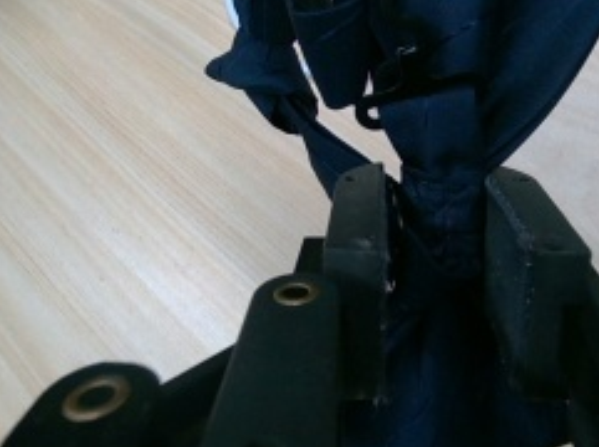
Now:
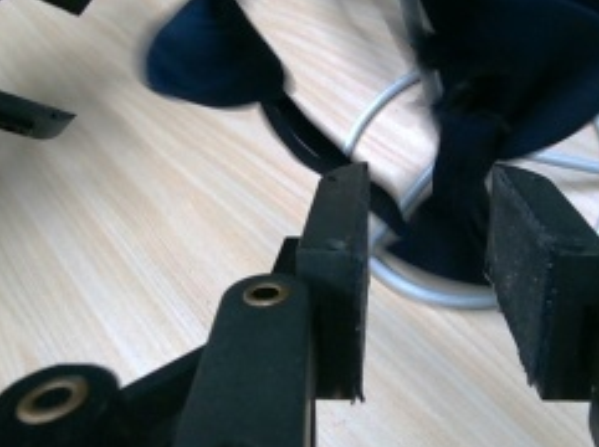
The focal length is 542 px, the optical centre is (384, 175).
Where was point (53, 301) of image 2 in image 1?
out of view
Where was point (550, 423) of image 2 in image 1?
hidden
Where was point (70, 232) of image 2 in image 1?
out of view
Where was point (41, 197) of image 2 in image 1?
out of view
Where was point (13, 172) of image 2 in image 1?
out of view
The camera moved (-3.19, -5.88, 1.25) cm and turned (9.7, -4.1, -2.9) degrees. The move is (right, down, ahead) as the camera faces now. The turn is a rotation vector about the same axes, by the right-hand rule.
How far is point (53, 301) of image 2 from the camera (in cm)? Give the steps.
Match in image 1: out of view, so can't triangulate
Estimated depth ≈ 28.7 cm
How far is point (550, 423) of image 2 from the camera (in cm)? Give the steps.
Match in image 1: hidden, so can't triangulate
Estimated depth ≈ 20.3 cm
